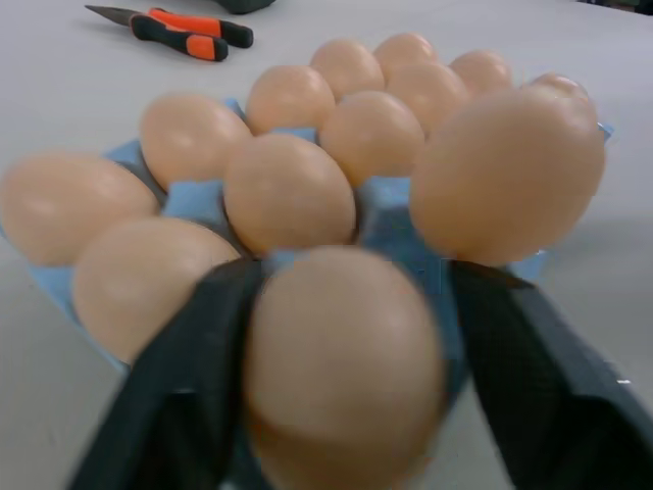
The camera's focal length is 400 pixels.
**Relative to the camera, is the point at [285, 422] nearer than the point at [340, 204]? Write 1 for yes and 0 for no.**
1

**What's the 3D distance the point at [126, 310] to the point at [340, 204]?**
6 cm.

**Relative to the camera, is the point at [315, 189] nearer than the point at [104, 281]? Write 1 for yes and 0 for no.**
0

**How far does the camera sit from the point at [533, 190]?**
8 cm.

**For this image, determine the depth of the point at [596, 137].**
8 cm.

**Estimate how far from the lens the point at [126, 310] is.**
9 cm.

